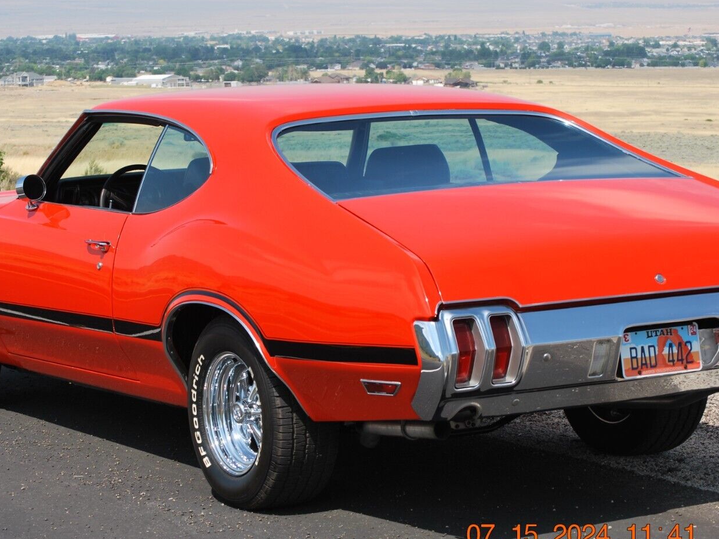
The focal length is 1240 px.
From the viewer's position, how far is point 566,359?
3970 millimetres

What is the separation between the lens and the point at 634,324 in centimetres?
406

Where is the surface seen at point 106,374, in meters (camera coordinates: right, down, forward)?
(-1.10, 0.46, 5.38)

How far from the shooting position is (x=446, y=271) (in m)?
3.91

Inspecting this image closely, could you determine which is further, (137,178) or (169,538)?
(137,178)

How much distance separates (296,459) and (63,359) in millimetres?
1641

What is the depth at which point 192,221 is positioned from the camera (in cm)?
479

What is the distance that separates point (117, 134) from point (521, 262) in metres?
43.2

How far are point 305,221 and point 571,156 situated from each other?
1462mm

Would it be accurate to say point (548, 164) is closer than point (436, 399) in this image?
No

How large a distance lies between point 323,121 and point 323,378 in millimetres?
1262

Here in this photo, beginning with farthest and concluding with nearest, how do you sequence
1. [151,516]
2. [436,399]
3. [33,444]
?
1. [33,444]
2. [151,516]
3. [436,399]

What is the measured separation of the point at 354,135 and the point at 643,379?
66.4 inches

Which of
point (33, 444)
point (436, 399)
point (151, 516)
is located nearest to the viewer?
point (436, 399)

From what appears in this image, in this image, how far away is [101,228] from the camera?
5.25 metres

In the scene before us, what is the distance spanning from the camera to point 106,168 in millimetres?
21157

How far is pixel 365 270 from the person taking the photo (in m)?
4.05

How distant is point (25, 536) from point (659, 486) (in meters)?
2.47

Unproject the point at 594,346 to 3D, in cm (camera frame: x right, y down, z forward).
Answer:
(75, 25, 400)

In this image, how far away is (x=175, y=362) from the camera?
16.1 ft

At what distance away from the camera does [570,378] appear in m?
4.02

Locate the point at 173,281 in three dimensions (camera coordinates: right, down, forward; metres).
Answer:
(-0.72, 0.05, 4.76)
